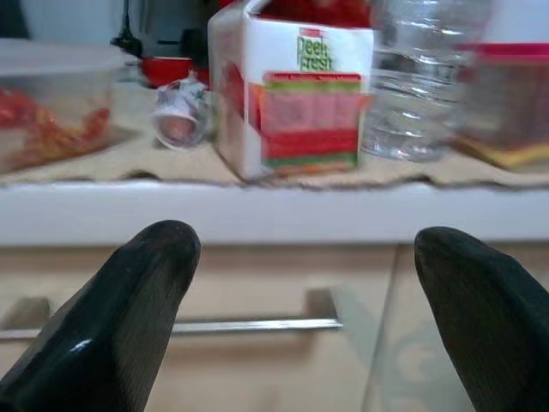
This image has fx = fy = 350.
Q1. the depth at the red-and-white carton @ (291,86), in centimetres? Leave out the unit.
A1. 19.3

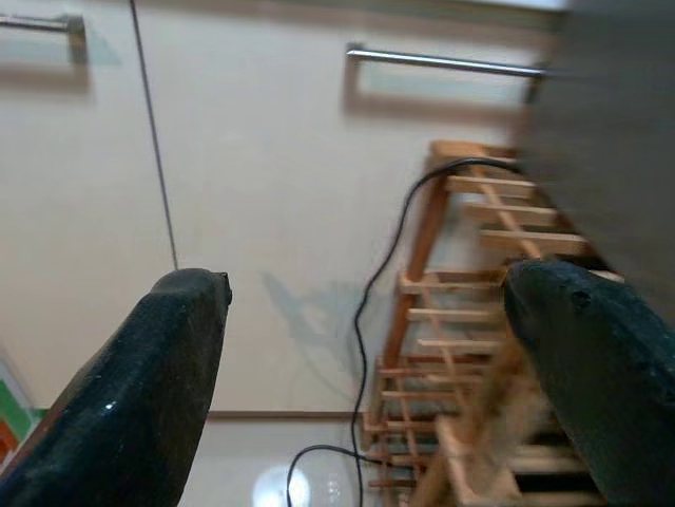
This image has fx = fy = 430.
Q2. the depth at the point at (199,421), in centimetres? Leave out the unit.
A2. 8.1

